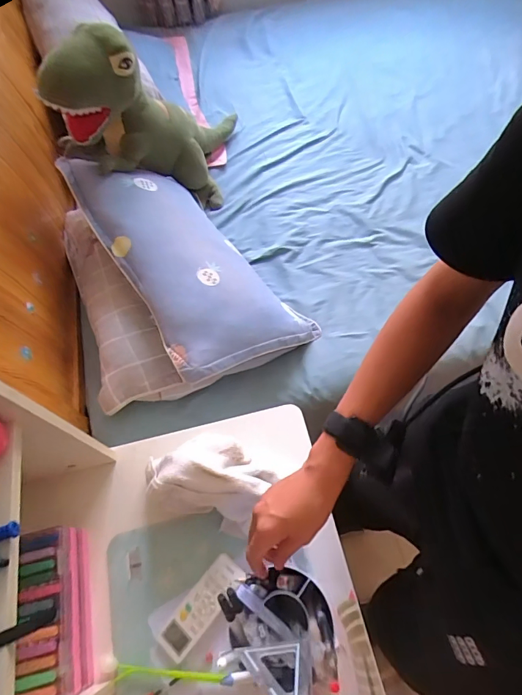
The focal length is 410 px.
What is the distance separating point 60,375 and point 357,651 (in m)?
0.745

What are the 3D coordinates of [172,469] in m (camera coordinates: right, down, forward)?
(-0.122, 0.169, 0.567)

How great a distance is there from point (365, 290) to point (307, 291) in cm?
15.7

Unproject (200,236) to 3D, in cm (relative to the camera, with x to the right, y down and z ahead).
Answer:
(-15.4, -28.3, 105.2)

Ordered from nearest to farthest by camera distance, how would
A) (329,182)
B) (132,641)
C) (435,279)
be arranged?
1. (435,279)
2. (132,641)
3. (329,182)

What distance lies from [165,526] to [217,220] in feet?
3.093

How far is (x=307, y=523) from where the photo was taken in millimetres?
429

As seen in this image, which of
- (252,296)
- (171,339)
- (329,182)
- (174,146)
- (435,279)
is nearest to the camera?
(435,279)

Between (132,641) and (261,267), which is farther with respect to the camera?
(261,267)

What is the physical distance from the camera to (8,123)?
1037 mm

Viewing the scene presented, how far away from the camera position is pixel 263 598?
0.494m

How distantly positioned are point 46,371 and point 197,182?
79.5 centimetres

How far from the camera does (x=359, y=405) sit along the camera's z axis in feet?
1.375

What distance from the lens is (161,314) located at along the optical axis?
0.852 m

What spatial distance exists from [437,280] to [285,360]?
647 millimetres

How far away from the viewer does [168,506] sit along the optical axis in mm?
604

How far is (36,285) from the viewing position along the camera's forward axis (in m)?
0.911

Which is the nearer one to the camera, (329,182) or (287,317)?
(287,317)

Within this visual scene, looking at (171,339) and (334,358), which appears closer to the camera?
(171,339)

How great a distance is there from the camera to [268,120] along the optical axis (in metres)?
1.623

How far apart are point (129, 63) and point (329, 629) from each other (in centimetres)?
111.3

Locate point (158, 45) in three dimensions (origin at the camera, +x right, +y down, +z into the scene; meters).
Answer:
(-0.519, -1.522, 2.075)

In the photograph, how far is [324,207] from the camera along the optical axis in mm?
1323
